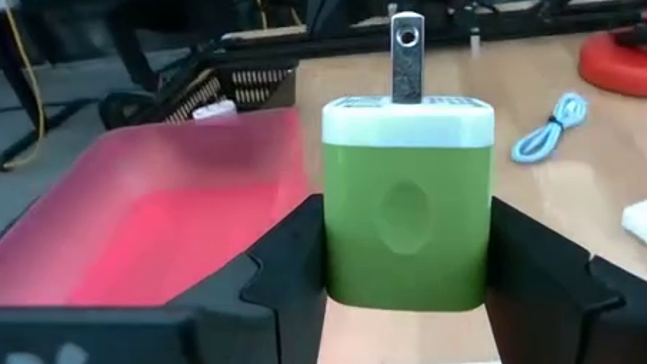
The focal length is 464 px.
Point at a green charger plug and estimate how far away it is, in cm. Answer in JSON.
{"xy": [406, 218], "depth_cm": 8.7}
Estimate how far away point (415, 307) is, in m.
0.09
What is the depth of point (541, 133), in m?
0.41
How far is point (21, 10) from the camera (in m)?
1.90
